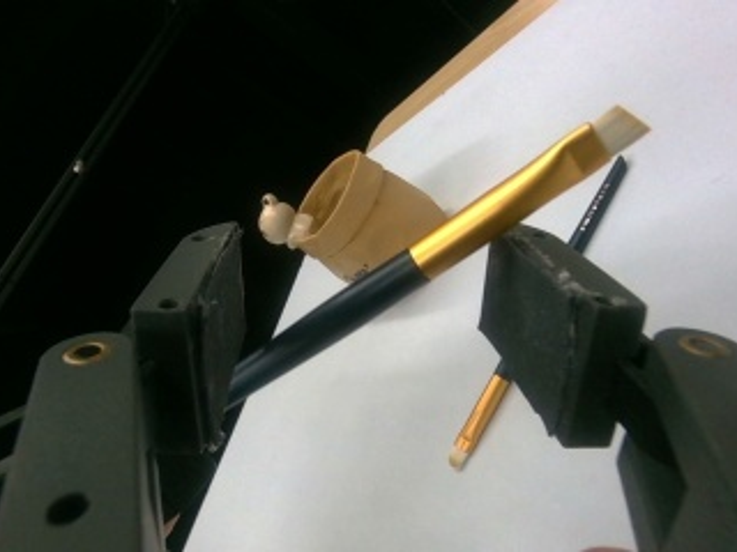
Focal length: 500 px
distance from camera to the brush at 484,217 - 0.077 m
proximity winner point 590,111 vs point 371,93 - point 590,111
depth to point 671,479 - 0.066 m
